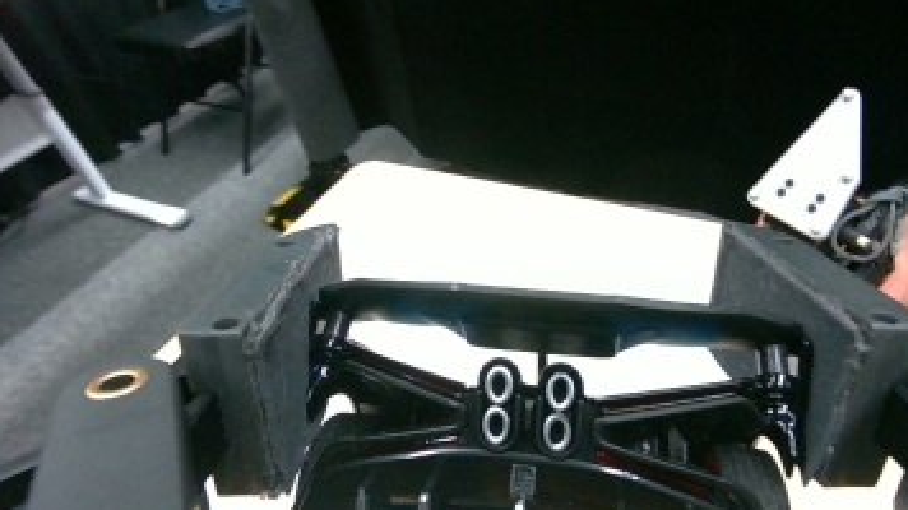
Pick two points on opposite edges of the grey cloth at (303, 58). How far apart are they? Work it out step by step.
Actual span: about 14.8 cm
Edge pixels: (273, 71), (327, 49)
Span in pixels = sqrt((327 - 273)^2 + (71 - 49)^2) = 58 px
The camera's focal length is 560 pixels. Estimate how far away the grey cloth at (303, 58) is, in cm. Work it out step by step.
Depth = focal length * actual span / span in pixels = 560 * 14.8 / 58 = 142.9 cm
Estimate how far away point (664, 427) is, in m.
0.08
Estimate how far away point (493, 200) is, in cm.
56.9
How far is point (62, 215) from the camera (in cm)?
185.6
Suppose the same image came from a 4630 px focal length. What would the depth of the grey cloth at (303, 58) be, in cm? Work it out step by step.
Depth = focal length * actual span / span in pixels = 4630 * 14.8 / 58 = 1181.4 cm
